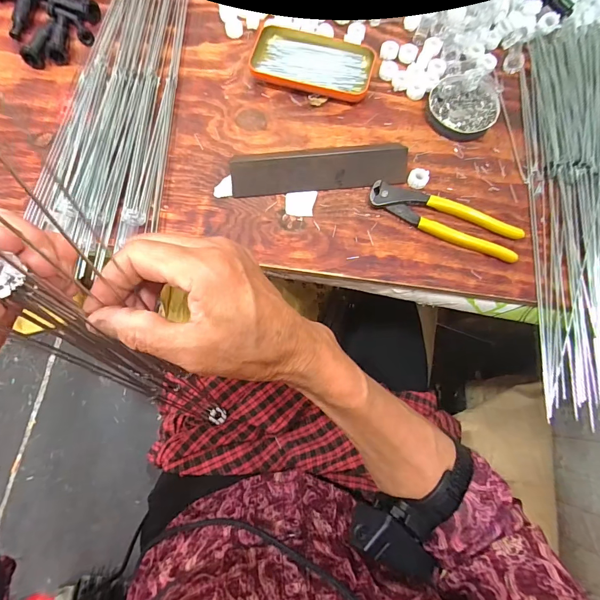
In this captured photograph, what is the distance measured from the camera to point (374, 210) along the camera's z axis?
0.411 meters

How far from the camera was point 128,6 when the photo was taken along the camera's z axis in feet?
1.555

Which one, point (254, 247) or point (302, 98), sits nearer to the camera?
point (254, 247)

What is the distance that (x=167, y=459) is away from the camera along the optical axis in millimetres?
490

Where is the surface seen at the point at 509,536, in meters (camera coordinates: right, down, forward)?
(0.141, 0.160, 0.250)

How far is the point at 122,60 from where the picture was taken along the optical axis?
17.54 inches

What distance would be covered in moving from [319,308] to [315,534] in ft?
2.496

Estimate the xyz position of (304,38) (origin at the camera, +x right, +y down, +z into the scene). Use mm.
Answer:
(6, -325, 462)

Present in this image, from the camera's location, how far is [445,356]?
112.9 centimetres

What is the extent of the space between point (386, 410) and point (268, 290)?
0.116 meters

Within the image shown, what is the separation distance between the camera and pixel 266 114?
44.6 cm

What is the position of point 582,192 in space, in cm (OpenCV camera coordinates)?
(30.7, -11.7, 40.4)

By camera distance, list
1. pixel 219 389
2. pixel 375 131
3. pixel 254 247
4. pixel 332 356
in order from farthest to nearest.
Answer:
pixel 219 389
pixel 375 131
pixel 254 247
pixel 332 356

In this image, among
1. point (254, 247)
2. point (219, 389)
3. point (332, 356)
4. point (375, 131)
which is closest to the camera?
point (332, 356)

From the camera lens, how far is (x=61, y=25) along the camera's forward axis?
1.498 ft

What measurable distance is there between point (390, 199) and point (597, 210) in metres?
0.222

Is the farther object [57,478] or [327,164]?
[57,478]

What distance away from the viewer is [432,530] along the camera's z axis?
0.875 feet

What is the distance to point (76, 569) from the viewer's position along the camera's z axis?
0.960 meters

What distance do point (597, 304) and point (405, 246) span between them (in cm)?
20.4

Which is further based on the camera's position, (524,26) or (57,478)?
(57,478)

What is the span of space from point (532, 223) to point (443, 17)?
11.32 inches

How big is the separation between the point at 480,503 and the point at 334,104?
434 millimetres
